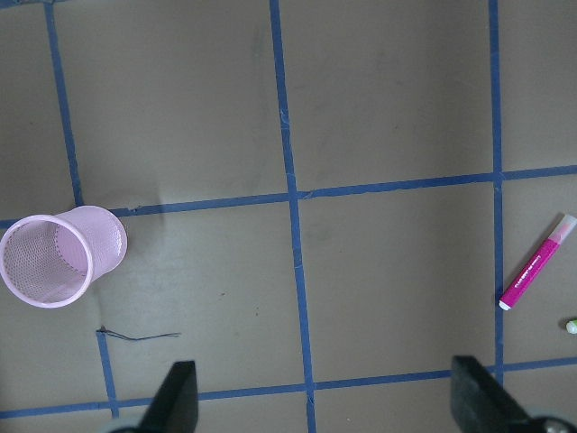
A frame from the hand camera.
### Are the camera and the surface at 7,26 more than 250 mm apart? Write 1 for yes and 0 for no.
1

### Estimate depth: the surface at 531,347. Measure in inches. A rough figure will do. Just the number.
20

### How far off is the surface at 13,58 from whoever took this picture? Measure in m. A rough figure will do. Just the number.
0.46

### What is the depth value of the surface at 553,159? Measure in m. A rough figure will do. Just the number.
0.48

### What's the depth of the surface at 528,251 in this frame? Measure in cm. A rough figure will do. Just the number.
50

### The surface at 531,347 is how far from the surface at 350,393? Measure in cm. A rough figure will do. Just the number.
23

